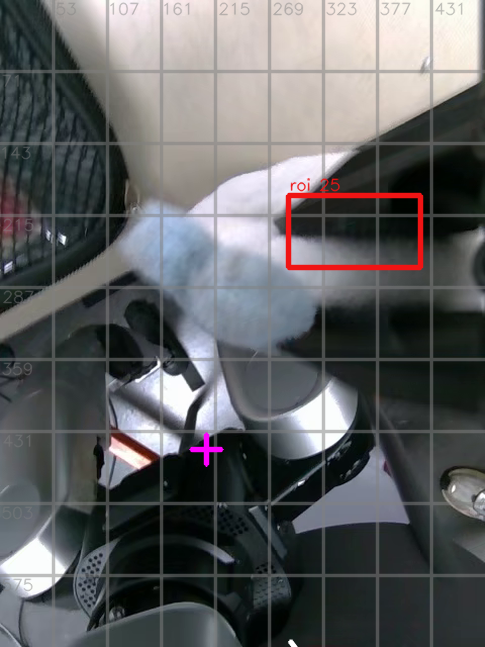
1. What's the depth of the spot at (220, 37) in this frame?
20.9 centimeters
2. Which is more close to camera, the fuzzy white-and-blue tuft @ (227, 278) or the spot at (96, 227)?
the fuzzy white-and-blue tuft @ (227, 278)
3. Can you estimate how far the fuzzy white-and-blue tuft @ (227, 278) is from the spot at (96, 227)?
16.4 centimeters
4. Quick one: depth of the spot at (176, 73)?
21.1 centimeters
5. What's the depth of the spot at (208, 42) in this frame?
20.9 centimeters
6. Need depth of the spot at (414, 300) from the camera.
6.9 centimeters
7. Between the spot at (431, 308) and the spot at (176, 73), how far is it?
20.6 centimeters
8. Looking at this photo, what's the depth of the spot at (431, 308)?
6.9 centimeters
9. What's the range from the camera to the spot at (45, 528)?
26.6 centimeters
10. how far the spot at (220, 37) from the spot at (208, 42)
0.7 centimeters
